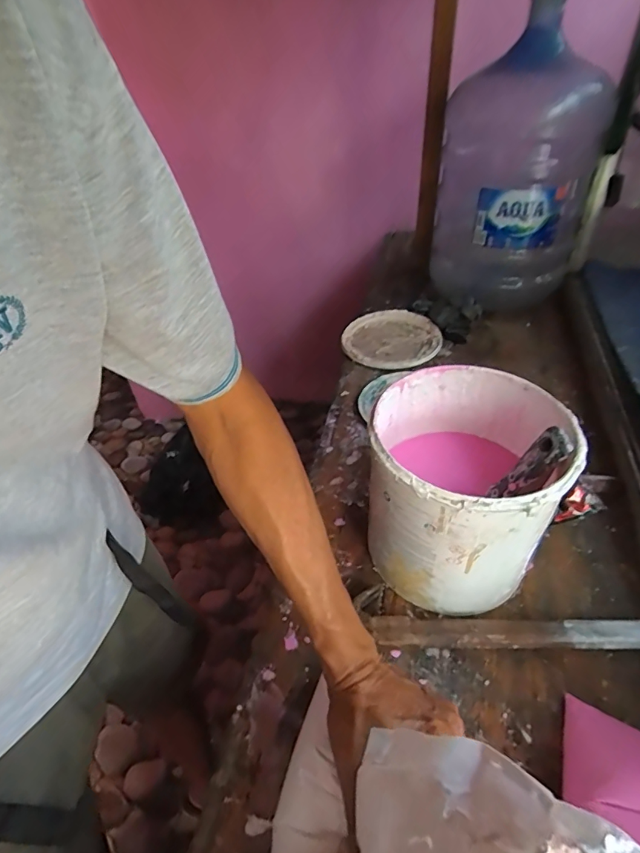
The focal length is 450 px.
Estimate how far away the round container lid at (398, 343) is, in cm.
85.0
